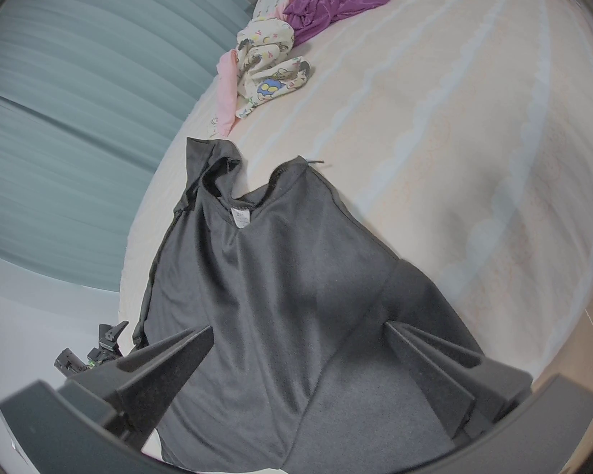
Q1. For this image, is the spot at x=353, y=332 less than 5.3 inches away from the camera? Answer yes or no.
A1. Yes.

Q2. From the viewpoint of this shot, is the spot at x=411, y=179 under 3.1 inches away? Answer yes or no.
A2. No.

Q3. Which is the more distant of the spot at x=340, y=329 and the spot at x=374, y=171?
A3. spot at x=374, y=171

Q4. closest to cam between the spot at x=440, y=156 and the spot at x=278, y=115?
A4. spot at x=440, y=156

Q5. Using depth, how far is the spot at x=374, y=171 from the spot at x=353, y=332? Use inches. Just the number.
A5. 4.3

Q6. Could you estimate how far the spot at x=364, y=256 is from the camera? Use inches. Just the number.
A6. 4.4

